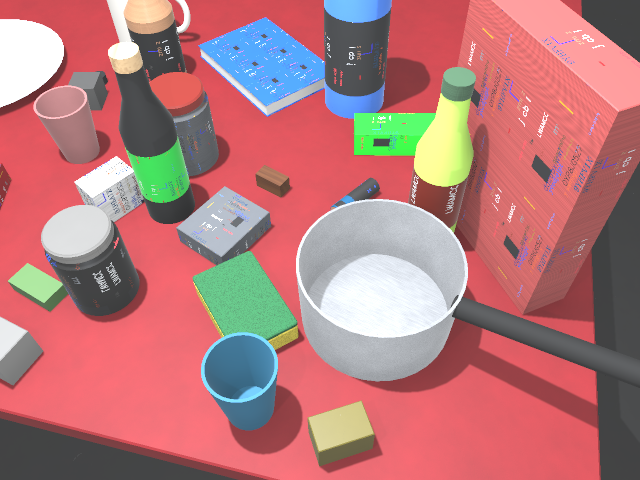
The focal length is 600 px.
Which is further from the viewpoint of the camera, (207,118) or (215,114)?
(215,114)

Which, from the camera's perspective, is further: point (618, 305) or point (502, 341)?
point (618, 305)

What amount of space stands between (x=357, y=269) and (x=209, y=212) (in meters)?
0.193

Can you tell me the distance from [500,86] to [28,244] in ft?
1.891

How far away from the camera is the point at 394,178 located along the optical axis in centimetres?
79.9

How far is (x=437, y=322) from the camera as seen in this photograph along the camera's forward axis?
21.71 inches

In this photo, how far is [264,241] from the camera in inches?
28.96

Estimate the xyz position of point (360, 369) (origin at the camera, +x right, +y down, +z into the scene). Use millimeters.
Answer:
(41, 130, 602)

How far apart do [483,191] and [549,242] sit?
10.9 centimetres

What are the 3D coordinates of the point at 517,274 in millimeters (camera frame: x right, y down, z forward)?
(213, 37, 647)

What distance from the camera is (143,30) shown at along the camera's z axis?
840 millimetres

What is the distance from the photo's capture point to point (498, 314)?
1.799ft

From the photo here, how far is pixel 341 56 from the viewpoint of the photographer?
0.800 metres

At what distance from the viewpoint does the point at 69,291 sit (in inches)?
25.12

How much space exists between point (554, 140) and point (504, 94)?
2.96 inches

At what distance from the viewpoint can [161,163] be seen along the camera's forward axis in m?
0.677

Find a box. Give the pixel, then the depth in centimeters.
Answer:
[224,226], 71.5 centimeters

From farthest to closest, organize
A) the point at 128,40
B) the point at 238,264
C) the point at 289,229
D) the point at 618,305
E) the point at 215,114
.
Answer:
the point at 618,305, the point at 128,40, the point at 215,114, the point at 289,229, the point at 238,264
